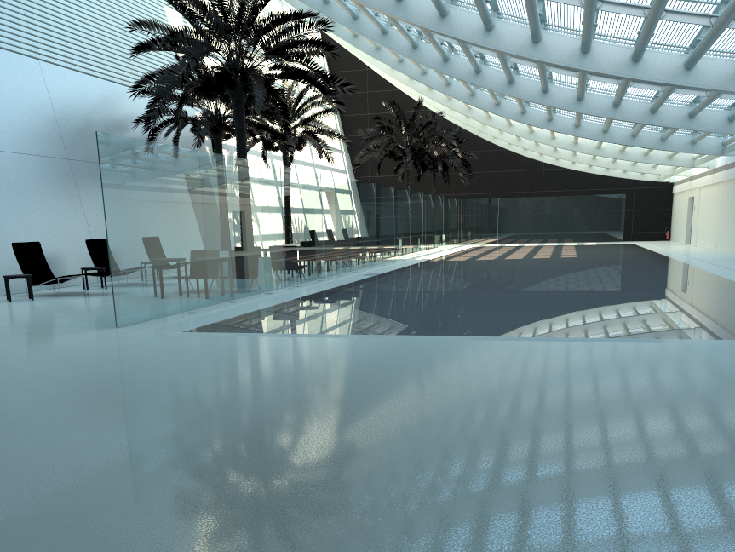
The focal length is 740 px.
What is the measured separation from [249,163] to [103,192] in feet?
16.9

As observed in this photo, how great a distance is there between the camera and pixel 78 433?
5.00 m

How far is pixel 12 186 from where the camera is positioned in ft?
59.1

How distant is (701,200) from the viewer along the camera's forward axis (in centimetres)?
3459

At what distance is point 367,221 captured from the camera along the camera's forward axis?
952 inches

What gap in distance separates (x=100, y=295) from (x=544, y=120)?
17.2 m

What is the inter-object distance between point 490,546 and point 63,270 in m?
17.9

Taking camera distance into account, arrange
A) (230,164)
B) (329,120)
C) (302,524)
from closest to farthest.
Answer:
(302,524)
(230,164)
(329,120)

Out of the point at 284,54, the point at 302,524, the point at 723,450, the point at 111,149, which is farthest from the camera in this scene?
the point at 284,54

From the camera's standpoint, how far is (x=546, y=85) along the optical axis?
2027 centimetres

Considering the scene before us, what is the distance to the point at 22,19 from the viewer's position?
20.2 meters

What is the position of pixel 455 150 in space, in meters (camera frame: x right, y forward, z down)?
(4.11, 36.48, -5.76)

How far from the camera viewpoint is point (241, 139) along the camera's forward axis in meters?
17.7

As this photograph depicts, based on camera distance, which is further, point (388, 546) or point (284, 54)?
point (284, 54)

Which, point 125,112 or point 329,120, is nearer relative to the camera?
point 125,112

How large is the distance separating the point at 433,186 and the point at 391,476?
4066 centimetres

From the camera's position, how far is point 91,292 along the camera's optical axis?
17.0 m

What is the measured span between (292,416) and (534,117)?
23.7 meters

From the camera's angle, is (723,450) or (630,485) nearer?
(630,485)

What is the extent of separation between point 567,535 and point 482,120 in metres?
31.8

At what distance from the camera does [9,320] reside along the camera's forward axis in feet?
38.8

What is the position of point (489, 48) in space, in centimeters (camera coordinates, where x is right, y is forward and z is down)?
(241, 1575, -441)

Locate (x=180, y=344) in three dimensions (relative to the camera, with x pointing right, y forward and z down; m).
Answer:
(-2.25, 8.91, 0.82)
